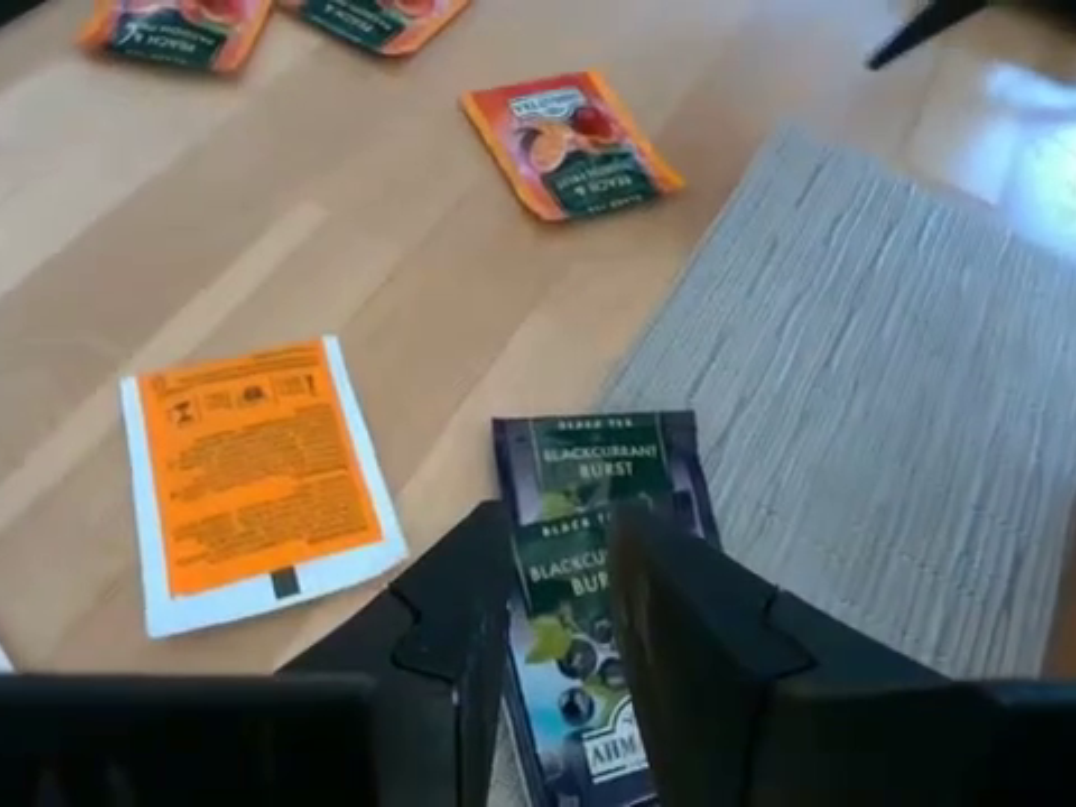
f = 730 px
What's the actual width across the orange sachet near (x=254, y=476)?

Best guess: 6.5 centimetres.

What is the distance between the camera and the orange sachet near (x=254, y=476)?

Approximately 20.3 centimetres.

